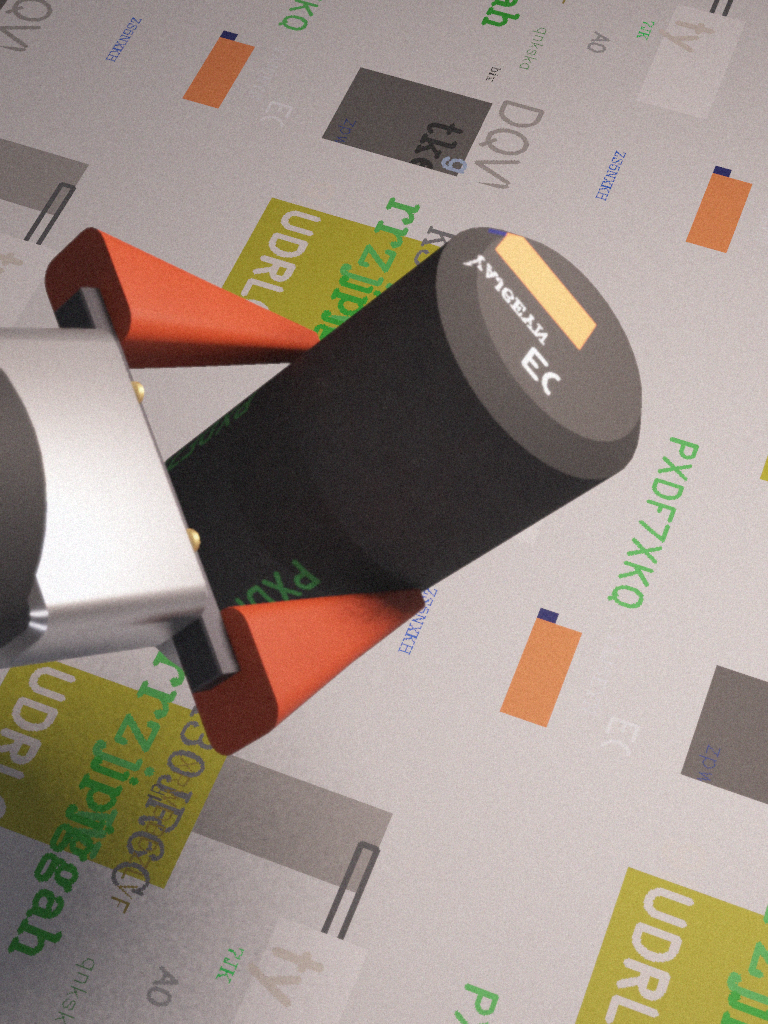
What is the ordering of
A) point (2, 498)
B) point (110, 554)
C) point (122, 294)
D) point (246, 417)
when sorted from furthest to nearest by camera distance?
point (246, 417) > point (122, 294) > point (110, 554) > point (2, 498)

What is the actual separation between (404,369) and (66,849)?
0.24 metres

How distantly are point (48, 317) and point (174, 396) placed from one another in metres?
0.06

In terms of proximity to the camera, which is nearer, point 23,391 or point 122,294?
point 23,391

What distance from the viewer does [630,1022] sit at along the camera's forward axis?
52.8 cm

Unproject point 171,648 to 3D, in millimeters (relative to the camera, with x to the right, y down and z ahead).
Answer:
(-52, 33, 449)

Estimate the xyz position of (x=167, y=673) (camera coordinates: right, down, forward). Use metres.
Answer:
(-0.070, 0.052, 0.589)

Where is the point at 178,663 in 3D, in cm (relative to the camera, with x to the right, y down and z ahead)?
(-5.1, 3.7, 45.2)

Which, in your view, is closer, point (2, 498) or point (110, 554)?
point (2, 498)

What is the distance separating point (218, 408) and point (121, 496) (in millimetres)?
287

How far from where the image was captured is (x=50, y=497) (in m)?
0.35

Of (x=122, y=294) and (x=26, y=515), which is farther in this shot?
(x=122, y=294)

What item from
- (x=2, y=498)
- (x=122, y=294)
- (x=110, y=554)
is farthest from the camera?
(x=122, y=294)

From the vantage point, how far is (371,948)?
21.29 inches

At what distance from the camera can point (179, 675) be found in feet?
1.93

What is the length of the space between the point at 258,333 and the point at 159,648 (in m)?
0.09

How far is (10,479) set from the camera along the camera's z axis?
319 mm

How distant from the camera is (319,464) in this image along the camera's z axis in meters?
0.40

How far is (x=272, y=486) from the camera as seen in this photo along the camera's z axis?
41.0 centimetres

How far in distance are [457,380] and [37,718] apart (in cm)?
25.9

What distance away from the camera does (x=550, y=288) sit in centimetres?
40.0

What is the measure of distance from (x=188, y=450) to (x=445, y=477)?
0.08 meters

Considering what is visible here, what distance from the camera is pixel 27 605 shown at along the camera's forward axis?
1.097ft
